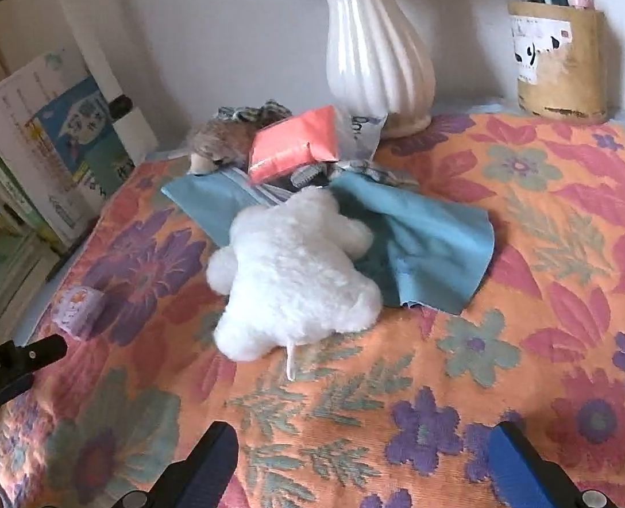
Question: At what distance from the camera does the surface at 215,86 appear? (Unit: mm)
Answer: 447 mm

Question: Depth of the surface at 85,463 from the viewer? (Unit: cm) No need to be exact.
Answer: 15 cm

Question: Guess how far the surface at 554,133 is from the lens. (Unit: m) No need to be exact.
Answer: 0.24 m

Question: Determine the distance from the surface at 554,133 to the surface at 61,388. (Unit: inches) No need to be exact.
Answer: 17 in

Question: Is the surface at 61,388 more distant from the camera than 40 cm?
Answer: no

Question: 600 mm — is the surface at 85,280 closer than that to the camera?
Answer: yes

